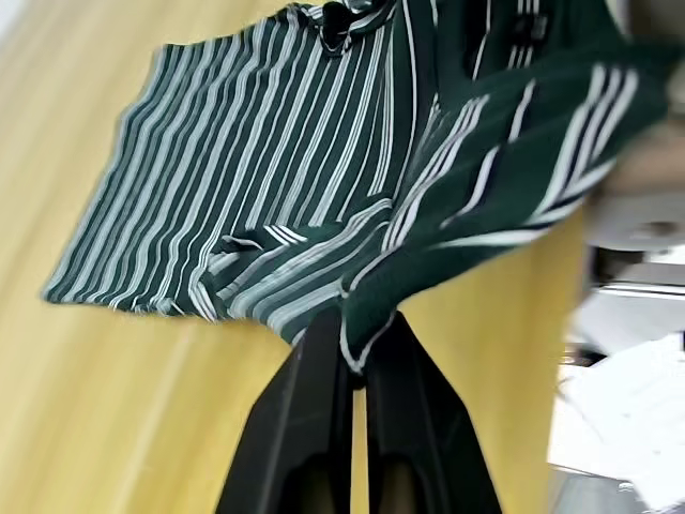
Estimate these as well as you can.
The camera depth at the surface at (x=347, y=21) is 0.288 m.
The surface at (x=58, y=116) and the surface at (x=167, y=356) sit about 0.406 m from each other.
The distance from the camera to the surface at (x=146, y=225) comes out to 0.291 m.
The distance from the camera to the surface at (x=257, y=146) is 0.276 m.
The surface at (x=81, y=170) appears at a camera distance of 0.356 m.
Between the surface at (x=58, y=116) and the surface at (x=113, y=147), the one closer to the camera is the surface at (x=113, y=147).
